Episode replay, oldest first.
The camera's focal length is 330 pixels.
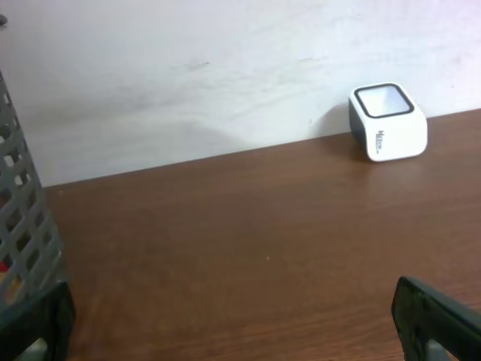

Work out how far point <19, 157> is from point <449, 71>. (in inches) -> 26.7 inches
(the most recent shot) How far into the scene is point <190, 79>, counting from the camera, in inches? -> 22.7 inches
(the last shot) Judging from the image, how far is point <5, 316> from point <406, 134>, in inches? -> 20.6 inches
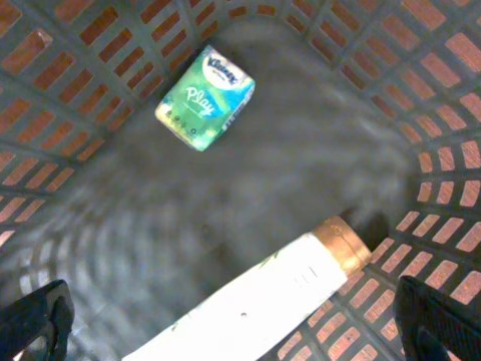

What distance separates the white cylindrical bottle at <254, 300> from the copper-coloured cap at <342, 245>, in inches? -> 3.2 inches
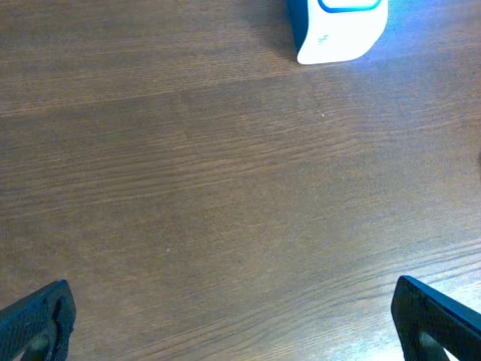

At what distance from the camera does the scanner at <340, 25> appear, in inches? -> 13.0 inches
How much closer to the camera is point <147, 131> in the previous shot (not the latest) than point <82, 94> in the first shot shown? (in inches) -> 11.4 inches
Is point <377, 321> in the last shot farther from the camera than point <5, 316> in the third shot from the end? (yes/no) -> Yes
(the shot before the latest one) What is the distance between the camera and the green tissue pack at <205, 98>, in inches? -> 10.4 inches
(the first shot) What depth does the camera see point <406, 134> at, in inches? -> 19.2 inches
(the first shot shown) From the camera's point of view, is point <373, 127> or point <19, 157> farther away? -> Point <373, 127>
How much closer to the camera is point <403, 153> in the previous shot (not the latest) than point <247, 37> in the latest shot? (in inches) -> 3.5 inches
